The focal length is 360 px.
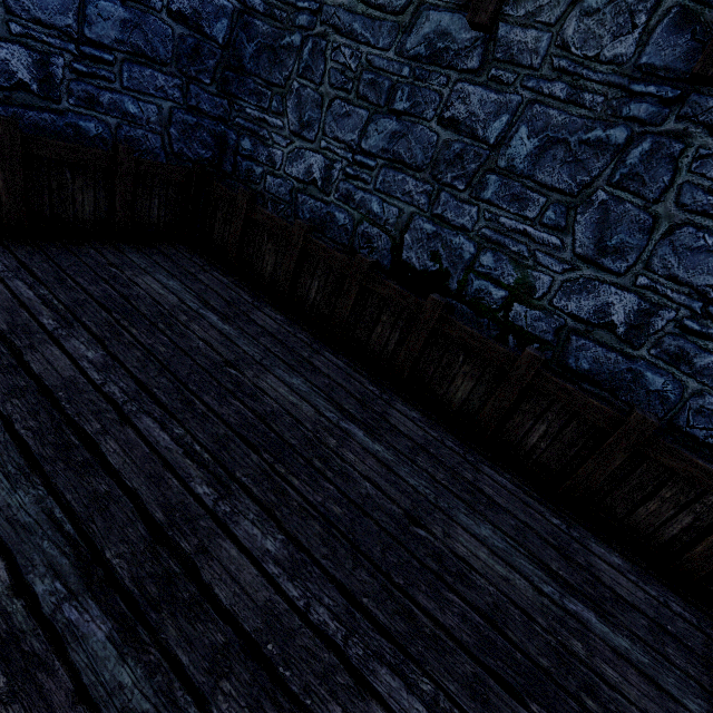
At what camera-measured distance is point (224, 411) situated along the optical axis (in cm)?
271

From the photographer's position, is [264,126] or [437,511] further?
[264,126]

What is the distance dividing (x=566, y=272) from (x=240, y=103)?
437 cm

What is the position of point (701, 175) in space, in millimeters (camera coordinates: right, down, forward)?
(2501, -1313, 2586)

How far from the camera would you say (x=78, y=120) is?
12.0 ft

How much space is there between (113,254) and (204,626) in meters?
4.10

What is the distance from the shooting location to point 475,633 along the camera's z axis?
200 cm

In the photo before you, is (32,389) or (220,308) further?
(220,308)

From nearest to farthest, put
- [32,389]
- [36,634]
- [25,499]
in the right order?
[36,634] → [25,499] → [32,389]

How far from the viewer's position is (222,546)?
1.90 metres

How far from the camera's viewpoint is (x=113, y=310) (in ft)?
10.7

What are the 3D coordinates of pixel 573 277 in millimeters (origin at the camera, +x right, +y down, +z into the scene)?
(1914, -694, 3148)

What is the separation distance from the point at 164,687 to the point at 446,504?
78.1 inches

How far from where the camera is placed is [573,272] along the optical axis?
3139 mm

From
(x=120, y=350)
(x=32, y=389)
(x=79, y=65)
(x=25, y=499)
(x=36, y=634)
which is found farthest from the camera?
(x=79, y=65)

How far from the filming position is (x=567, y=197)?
304 centimetres

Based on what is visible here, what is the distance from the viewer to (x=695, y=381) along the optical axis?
2.87 metres

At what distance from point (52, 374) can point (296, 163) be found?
347 centimetres

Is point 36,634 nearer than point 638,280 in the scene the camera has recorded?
Yes

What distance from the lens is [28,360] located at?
2.45 meters

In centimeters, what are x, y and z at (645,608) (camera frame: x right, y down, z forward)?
(210, 184, 259)

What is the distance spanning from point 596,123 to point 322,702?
412 cm

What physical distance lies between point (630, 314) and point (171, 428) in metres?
3.69
